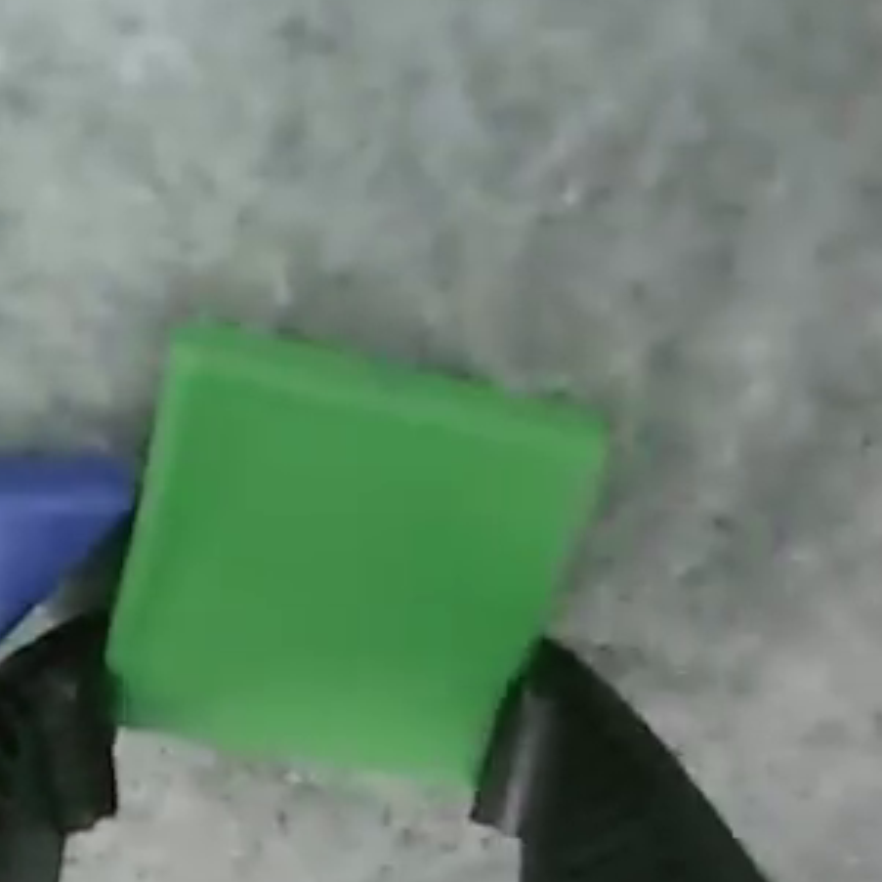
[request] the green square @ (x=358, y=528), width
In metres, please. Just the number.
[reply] 0.034
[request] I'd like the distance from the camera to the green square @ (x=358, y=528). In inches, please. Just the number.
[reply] 4.1
